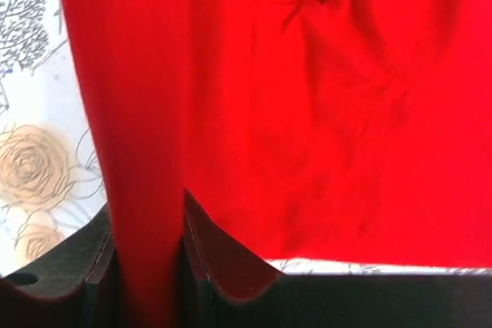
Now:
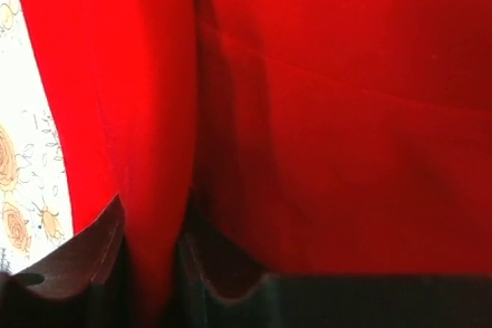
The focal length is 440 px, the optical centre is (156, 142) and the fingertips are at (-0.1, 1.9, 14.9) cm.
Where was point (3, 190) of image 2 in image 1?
[29, 209]
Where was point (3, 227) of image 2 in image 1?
[15, 255]
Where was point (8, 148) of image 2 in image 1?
[56, 160]
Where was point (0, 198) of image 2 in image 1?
[18, 220]
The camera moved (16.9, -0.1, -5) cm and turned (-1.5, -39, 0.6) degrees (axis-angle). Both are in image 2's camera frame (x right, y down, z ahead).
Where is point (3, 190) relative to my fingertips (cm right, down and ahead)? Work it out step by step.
Same point in image 1: (29, 209)
Lens distortion: small
Without the rotation = (29, 209) rotated by (1.5, 39, -0.6) degrees = (342, 199)
Parallax in x = 342 - 3 = 339 px
Pixels from centre = 342 - 156 = 186 px
Depth = (focal length * move right - pixels from centre * move ahead) / parallax = (440 * 16.9 - 186 * (-5)) / 339 = (7436 - (-930)) / 339 = 8366 / 339 = 24.7 cm
Right of the camera = (x - centre x) * depth / focal length = (3 - 156) * 24.7 / 440 = -8.6 cm
Down from the camera = (y - centre y) * depth / focal length = (190 - 142) * 24.7 / 440 = 2.7 cm
Offset = (right, down, depth) - fingertips = (-8.6, 2.7, 24.7) - (-0.1, 1.9, 14.9) = (-8.5, 0.8, 9.8) cm
Between the fingers? no
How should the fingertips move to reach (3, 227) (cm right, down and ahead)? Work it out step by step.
Same point in image 1: (15, 255)
Lens distortion: small
Without the rotation = (15, 255) rotated by (1.5, 39, -0.6) degrees = (328, 245)
Parallax in x = 328 - 3 = 325 px
Pixels from centre = 328 - 156 = 172 px
Depth = (focal length * move right - pixels from centre * move ahead) / parallax = (440 * 16.9 - 172 * (-5)) / 325 = (7436 - (-860)) / 325 = 8296 / 325 = 25.5 cm
Right of the camera = (x - centre x) * depth / focal length = (3 - 156) * 25.5 / 440 = -8.9 cm
Down from the camera = (y - centre y) * depth / focal length = (227 - 142) * 25.5 / 440 = 4.9 cm
Offset = (right, down, depth) - fingertips = (-8.9, 4.9, 25.5) - (-0.1, 1.9, 14.9) = (-8.8, 3.0, 10.6) cm
Between the fingers? no
